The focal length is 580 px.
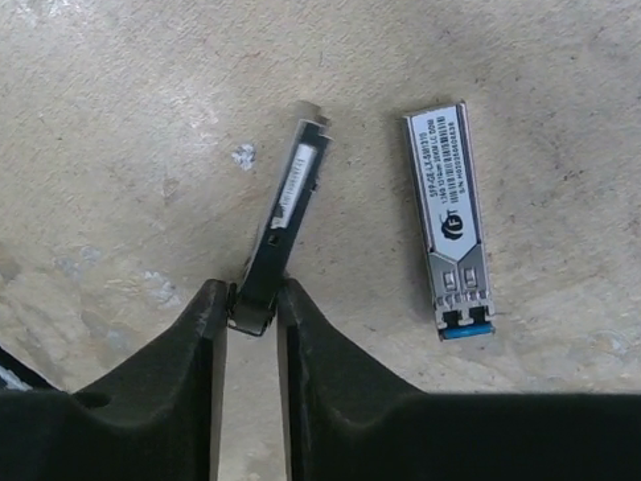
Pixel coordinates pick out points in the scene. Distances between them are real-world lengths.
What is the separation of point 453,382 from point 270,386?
52 mm

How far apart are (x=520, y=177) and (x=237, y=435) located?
0.366 ft

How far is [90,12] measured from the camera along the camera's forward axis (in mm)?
117

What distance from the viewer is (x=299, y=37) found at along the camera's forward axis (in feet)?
0.396

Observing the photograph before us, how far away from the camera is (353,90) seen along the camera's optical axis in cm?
12.6

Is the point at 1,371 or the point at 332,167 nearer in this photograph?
the point at 332,167

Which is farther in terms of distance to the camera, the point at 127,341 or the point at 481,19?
the point at 127,341

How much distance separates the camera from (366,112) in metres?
0.129

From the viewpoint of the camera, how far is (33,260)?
147 millimetres

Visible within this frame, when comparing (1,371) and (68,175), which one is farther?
(1,371)

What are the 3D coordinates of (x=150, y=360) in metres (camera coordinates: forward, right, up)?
(0.095, -0.029, -0.020)

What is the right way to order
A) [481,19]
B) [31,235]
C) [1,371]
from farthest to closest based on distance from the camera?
[1,371] > [31,235] > [481,19]

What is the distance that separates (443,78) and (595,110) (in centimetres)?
3.4

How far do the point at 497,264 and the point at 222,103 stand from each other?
0.257 ft

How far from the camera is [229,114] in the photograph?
12.9 centimetres

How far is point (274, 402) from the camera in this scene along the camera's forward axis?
0.171 m

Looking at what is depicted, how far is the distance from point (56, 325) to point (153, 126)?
0.226ft

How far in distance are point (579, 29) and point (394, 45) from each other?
0.037m

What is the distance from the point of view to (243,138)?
13.1 centimetres

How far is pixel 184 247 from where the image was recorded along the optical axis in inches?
5.72

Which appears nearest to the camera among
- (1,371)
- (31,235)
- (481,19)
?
(481,19)

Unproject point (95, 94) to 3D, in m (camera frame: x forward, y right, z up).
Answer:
(0.126, -0.051, 0.033)

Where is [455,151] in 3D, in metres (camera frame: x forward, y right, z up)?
(0.126, 0.028, 0.019)
